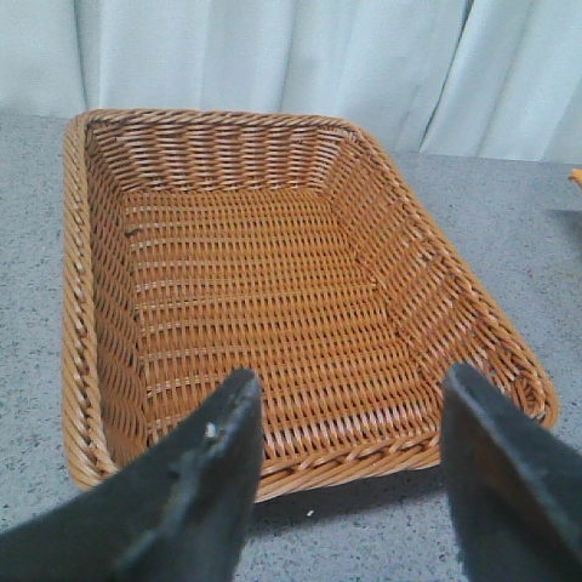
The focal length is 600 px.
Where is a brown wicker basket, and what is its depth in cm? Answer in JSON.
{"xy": [289, 468], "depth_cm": 25.1}
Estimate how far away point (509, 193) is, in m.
0.642
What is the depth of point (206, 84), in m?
0.555
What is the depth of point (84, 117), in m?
0.429
